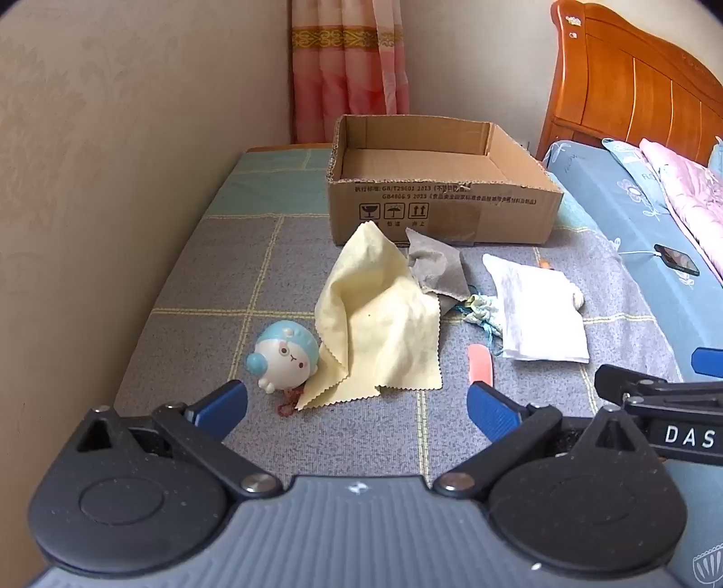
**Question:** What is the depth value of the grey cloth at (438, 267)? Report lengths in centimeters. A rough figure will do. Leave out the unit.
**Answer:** 28

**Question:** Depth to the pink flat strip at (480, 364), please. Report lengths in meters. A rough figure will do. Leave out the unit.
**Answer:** 0.25

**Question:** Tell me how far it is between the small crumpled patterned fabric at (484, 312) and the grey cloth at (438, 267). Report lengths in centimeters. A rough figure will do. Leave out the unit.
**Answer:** 5

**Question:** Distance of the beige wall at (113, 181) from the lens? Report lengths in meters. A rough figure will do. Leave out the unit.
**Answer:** 0.24

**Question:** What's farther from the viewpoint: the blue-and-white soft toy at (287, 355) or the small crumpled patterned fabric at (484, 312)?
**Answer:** small crumpled patterned fabric

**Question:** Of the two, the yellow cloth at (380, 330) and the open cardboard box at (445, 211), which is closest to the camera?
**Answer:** yellow cloth

